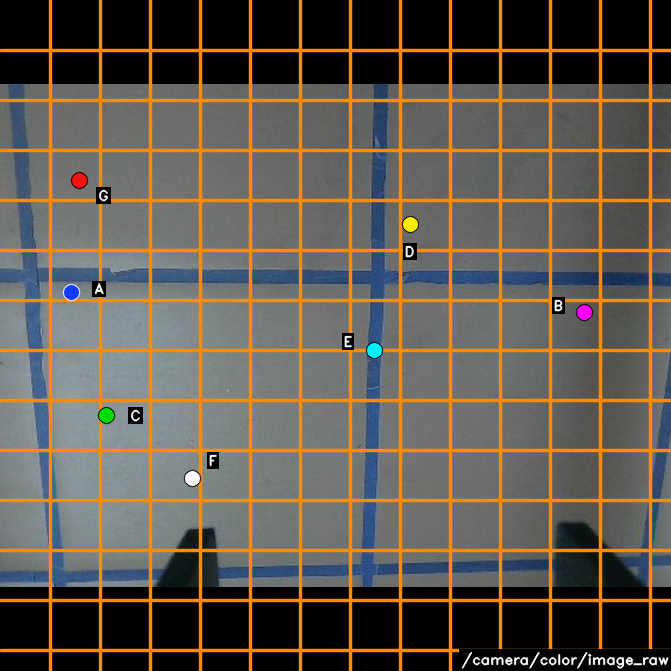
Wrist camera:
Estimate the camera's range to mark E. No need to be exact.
~424 mm.
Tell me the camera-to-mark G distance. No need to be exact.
~387 mm.
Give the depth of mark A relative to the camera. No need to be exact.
~403 mm.
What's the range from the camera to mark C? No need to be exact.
~422 mm.
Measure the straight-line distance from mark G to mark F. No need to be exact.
~234 mm.
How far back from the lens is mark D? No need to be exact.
~406 mm.
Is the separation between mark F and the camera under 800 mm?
Yep.
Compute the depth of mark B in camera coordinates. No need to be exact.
~427 mm.
